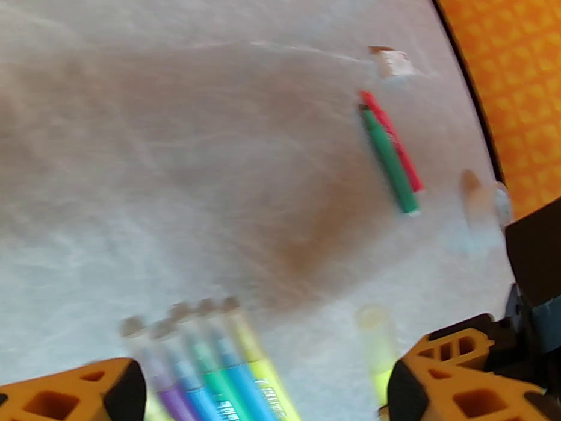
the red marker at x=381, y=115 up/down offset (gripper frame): 42mm down.
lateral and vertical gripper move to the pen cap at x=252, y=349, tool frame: 7mm to the right, 127mm down.
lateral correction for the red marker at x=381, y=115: 141mm to the right.
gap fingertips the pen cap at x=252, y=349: 164mm.
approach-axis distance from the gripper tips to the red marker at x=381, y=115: 302mm.
